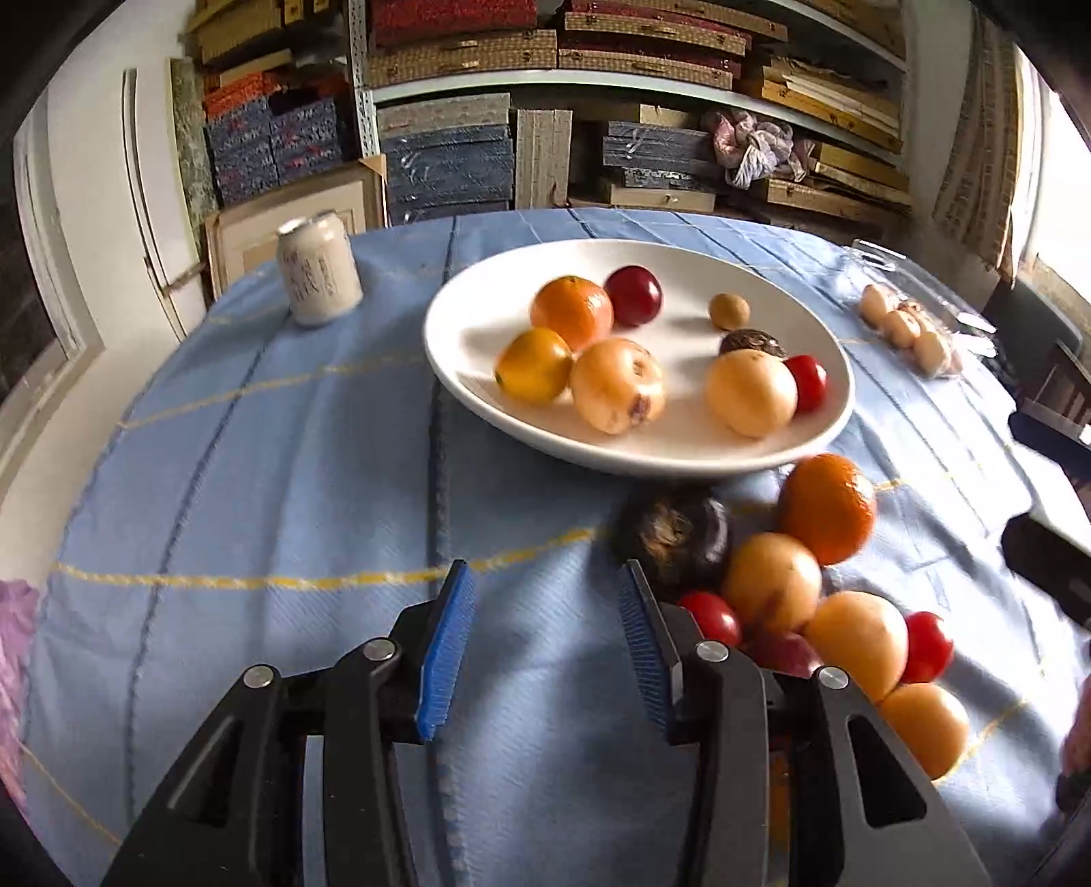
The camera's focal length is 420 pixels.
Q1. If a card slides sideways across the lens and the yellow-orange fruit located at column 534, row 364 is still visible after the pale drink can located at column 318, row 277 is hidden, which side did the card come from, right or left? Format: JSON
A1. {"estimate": "left"}

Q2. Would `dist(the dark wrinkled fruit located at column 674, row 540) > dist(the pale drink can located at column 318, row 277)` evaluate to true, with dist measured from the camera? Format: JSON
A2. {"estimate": "no"}

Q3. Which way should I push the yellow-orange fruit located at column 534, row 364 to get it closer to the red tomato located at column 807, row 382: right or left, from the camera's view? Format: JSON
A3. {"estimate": "right"}

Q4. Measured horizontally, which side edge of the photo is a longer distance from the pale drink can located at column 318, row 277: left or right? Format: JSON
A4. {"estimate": "right"}

